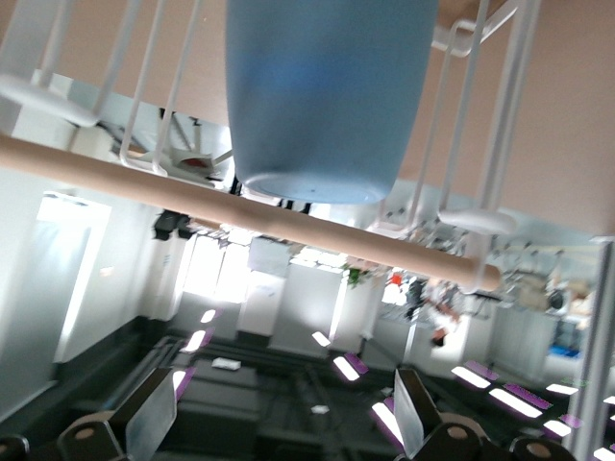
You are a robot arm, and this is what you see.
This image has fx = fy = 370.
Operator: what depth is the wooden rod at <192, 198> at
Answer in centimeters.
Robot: That's 16.1 cm.
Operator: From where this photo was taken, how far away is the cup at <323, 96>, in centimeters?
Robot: Looks like 13.3 cm.
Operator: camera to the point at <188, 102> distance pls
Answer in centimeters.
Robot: Maybe 51.9 cm.
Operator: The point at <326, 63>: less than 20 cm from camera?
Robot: Yep.
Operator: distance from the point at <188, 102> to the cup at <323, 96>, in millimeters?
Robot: Around 444 mm.
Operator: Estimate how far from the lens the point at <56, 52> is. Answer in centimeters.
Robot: I'd say 18.1 cm.
